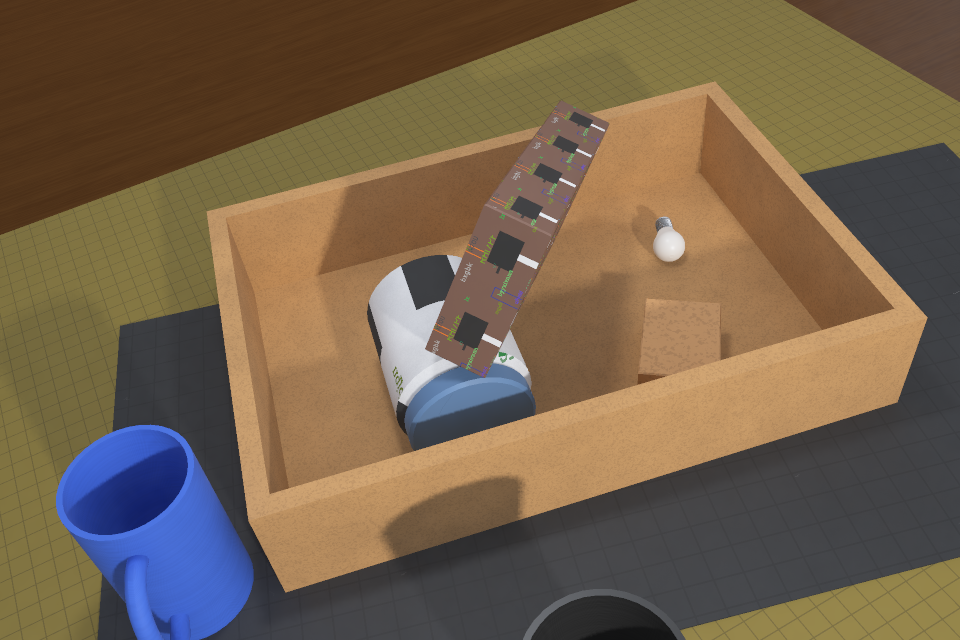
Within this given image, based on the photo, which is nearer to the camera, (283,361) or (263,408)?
(263,408)

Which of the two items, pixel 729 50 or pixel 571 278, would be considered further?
pixel 729 50

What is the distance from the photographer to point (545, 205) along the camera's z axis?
476mm

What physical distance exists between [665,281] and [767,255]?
0.07 m

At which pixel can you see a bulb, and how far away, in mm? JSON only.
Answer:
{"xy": [667, 241], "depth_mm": 656}

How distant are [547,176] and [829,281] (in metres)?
0.21

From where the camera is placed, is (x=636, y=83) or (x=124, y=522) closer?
(x=124, y=522)

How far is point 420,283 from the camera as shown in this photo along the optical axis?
1.843 feet

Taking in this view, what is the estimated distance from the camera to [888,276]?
0.54m

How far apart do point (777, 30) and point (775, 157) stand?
30.8 cm

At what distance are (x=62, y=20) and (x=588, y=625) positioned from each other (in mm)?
2447

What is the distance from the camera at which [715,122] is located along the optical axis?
684mm

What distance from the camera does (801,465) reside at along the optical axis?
0.55 metres

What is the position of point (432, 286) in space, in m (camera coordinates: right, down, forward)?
(-0.028, -0.020, 0.558)

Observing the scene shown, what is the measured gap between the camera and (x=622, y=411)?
0.50 m

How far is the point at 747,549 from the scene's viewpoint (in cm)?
51.4

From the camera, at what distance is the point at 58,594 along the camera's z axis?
0.54 meters

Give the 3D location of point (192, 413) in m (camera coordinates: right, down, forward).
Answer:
(-0.190, 0.062, 0.621)
